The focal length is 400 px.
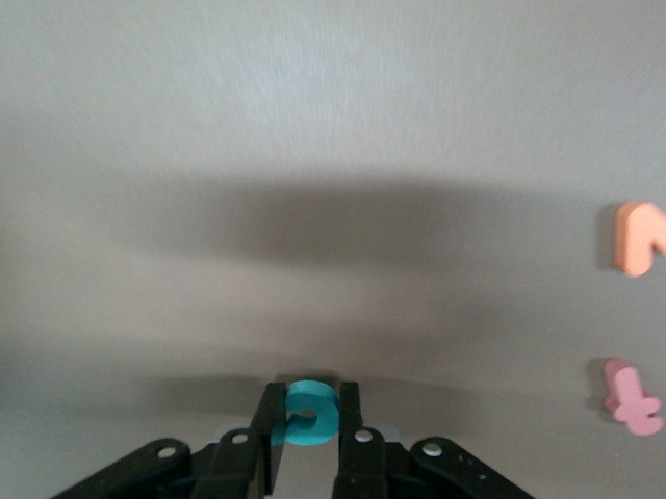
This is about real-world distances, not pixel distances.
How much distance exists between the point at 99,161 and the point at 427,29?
12.0 cm

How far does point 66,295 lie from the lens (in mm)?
154

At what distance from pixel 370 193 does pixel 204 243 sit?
0.208ft

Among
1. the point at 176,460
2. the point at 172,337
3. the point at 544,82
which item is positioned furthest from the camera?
the point at 172,337

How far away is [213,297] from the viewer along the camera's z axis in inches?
6.04

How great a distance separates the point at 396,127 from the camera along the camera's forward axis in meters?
0.14

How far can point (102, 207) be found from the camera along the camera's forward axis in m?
0.14

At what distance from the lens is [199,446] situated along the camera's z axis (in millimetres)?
171

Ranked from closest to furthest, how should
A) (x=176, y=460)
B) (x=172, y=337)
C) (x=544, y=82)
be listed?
(x=176, y=460)
(x=544, y=82)
(x=172, y=337)

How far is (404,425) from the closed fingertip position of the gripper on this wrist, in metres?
0.04

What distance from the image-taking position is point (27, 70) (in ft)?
0.44

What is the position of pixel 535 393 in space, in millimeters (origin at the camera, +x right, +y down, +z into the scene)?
(81, 57, 163)

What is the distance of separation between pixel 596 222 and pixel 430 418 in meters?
0.10

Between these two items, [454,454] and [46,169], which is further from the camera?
[46,169]

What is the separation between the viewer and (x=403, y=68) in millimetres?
132

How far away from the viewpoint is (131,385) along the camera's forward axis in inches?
6.43

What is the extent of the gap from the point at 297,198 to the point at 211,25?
2.43 inches

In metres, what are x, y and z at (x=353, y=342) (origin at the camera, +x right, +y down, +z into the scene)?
(0.007, 0.035, 0.158)

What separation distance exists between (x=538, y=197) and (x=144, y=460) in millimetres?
148

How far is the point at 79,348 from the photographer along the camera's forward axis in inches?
6.28

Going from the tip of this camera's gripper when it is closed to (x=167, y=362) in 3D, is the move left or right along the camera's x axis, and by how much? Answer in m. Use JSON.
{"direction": "left", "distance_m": 0.057}

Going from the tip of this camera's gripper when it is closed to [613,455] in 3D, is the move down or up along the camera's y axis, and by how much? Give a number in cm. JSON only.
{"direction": "down", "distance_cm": 2.4}

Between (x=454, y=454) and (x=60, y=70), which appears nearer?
(x=454, y=454)

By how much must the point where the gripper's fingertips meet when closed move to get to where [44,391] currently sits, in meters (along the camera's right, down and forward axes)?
(-0.110, -0.006, 0.000)

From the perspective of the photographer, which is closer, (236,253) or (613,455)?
(236,253)

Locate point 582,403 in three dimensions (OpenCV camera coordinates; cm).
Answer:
(10.1, 6.2, 16.4)

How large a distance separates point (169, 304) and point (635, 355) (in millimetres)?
184
